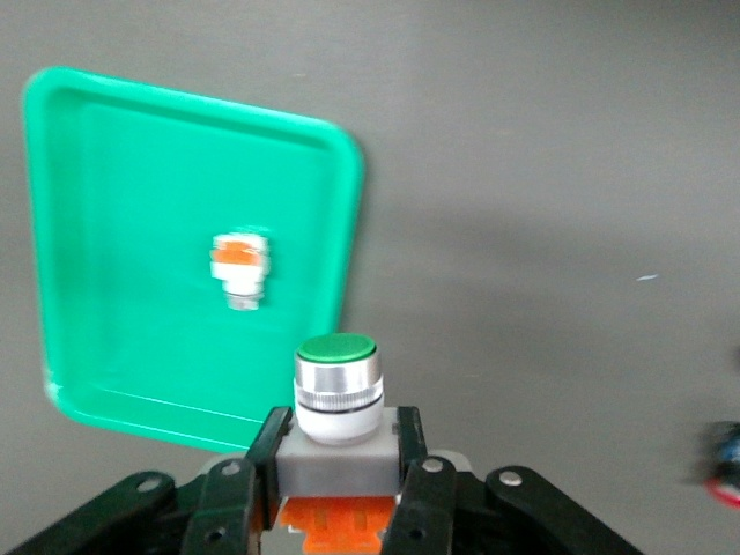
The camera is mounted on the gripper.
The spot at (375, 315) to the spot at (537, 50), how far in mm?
distance from the spot at (375, 315) to the spot at (537, 50) is roughly 252 mm
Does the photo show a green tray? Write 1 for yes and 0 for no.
1
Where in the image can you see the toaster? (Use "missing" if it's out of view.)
missing
